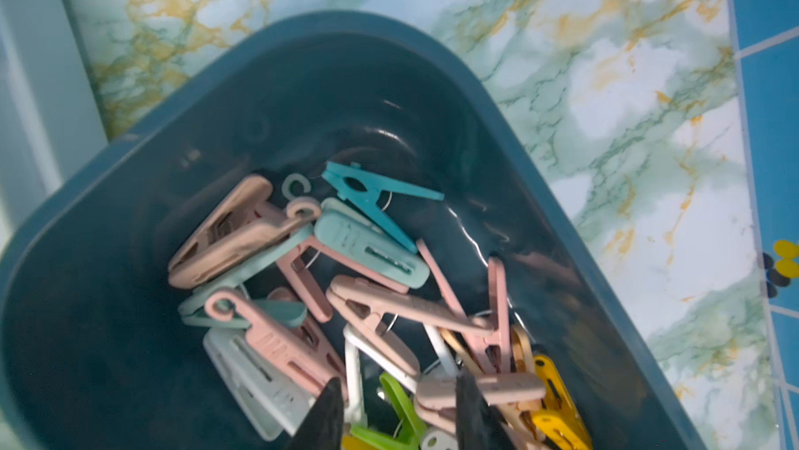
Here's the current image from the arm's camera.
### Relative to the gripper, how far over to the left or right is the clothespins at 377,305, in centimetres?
left 0.7 cm

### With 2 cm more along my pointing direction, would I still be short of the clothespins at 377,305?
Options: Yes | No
Yes

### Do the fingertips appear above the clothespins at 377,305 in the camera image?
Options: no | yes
no

